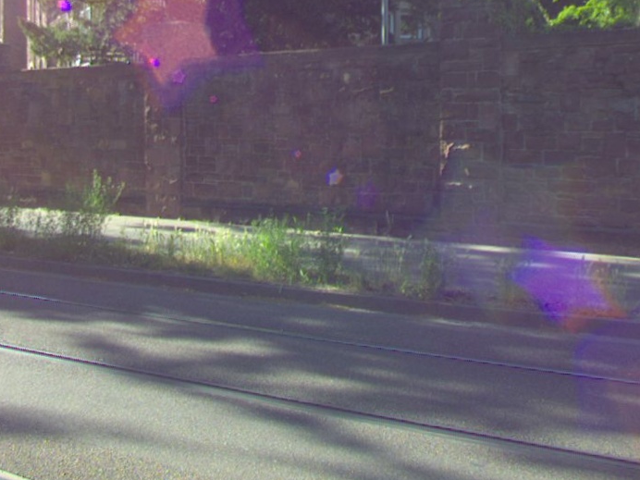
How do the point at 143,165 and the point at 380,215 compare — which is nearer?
the point at 380,215

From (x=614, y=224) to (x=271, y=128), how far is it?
179 inches

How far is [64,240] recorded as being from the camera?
33.8 ft

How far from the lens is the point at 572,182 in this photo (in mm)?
10084

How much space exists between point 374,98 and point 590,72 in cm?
261

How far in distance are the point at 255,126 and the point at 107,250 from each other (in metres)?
3.08

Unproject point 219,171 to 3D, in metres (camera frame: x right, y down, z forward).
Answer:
(-1.40, -0.93, 12.77)

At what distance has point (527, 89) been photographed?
10230 mm

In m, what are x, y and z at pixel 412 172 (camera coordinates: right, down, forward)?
(1.09, -0.79, 11.10)

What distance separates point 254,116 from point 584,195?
14.6 feet

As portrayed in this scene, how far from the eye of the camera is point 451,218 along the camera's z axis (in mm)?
10797

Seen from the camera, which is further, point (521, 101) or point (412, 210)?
point (412, 210)

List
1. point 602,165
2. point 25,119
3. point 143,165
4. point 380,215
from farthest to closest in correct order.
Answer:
point 25,119 → point 143,165 → point 380,215 → point 602,165

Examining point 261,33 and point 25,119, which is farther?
point 261,33

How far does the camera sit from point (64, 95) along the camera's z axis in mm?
14443

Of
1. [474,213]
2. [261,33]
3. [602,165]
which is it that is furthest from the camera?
[261,33]

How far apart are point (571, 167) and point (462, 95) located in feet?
4.59

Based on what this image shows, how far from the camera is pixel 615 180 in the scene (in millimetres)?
9836

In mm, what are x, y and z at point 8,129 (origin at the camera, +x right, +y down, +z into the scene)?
(-5311, -1817, 15283)

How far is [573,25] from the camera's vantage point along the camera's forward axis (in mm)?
10274

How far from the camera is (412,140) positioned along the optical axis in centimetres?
1105

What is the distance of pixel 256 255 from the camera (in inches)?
350

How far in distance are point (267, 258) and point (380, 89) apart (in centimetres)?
330
